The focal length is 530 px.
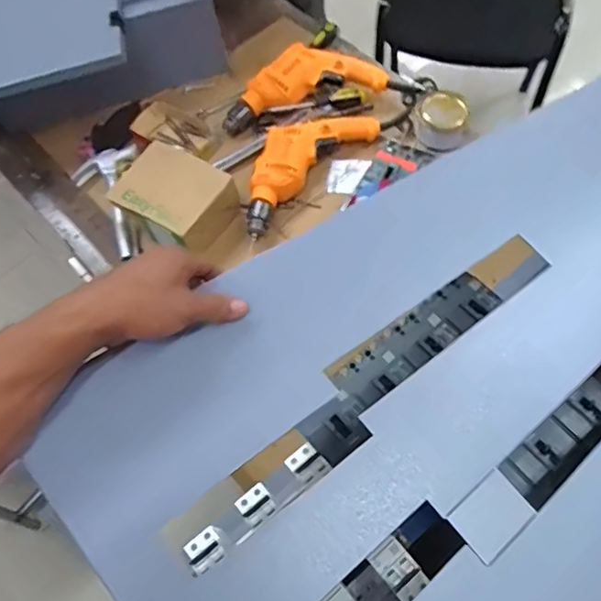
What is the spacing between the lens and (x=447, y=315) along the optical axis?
0.660m

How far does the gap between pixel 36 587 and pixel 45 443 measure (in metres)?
1.283

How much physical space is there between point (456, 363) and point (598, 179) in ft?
1.468

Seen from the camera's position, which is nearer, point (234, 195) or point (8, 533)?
point (234, 195)

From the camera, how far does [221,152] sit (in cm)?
106.7

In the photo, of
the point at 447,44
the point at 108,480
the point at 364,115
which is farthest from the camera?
the point at 447,44

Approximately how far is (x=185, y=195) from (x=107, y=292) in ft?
1.748

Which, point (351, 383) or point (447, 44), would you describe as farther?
point (447, 44)

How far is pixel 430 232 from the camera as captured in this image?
736 mm

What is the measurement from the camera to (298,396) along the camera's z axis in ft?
1.463

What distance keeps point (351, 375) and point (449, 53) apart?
1.441 m

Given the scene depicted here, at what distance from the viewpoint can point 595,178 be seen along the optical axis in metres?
0.751

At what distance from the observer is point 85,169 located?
106.8 centimetres

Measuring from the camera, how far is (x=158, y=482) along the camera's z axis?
1.341 feet

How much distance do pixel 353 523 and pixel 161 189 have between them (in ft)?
2.312

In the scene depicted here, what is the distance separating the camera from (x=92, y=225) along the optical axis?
1.138 meters

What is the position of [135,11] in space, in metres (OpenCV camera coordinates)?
(-0.294, -0.517, 1.054)

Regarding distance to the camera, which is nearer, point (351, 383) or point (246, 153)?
point (351, 383)

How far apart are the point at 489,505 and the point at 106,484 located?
0.314 metres

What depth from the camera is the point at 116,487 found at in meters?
0.404

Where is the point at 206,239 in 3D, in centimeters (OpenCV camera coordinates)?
(-15.7, -10.0, 93.8)

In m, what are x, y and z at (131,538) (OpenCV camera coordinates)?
(-0.126, 0.179, 0.393)

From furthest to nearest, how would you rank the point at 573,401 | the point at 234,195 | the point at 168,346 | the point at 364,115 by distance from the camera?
1. the point at 364,115
2. the point at 234,195
3. the point at 573,401
4. the point at 168,346
